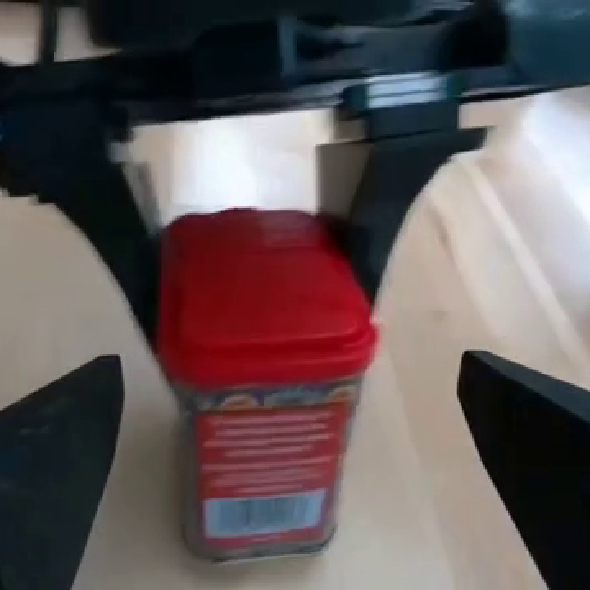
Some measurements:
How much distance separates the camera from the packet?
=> 11.4 centimetres
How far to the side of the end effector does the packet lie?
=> left by 0.5 centimetres
